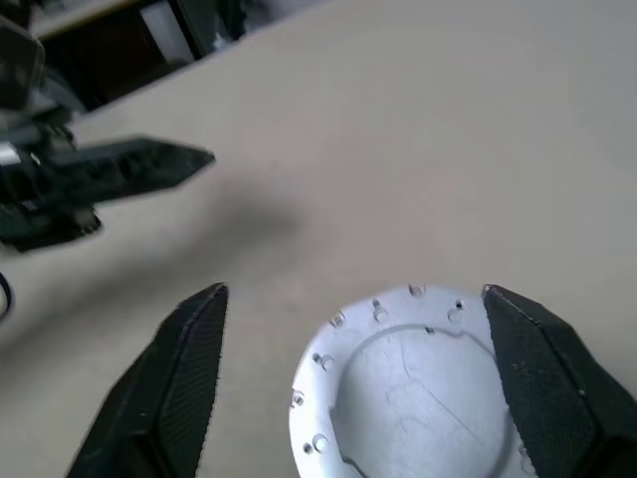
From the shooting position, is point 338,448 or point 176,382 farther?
point 338,448

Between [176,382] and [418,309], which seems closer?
[176,382]

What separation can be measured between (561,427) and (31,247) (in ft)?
0.795

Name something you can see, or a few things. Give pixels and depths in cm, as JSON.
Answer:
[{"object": "lid", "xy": [412, 383], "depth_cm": 12.2}]

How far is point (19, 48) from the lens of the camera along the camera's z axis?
0.637 feet

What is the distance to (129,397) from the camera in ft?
0.209

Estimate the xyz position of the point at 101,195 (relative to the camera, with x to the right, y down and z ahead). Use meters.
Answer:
(-0.106, -0.022, 0.197)

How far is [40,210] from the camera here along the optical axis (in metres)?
0.185

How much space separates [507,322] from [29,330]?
0.288 meters

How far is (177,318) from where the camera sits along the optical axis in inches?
3.22

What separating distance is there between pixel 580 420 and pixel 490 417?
51 millimetres

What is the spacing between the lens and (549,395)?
0.071 m

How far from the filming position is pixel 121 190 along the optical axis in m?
0.200

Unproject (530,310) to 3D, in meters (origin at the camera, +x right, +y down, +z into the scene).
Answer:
(0.046, 0.015, 0.083)

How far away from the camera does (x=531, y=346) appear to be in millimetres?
78

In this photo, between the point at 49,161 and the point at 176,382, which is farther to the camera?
the point at 49,161

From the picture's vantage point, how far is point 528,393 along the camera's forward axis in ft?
0.258

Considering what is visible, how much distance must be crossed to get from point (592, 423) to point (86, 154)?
211mm
